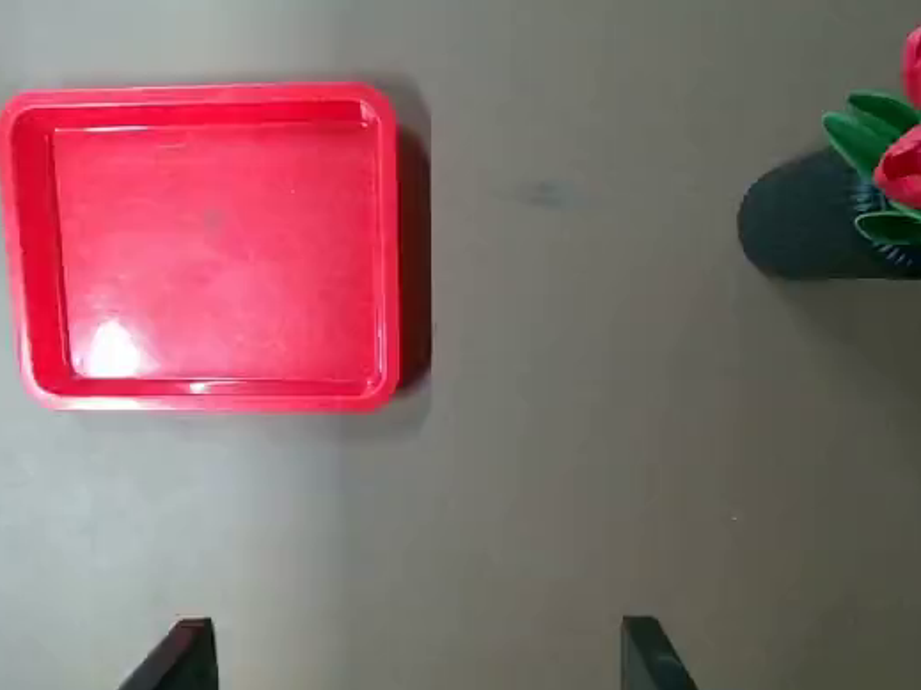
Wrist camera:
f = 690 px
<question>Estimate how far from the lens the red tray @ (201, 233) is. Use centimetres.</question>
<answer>58.8 centimetres</answer>
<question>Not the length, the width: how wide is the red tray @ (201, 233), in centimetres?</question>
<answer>32.8 centimetres</answer>
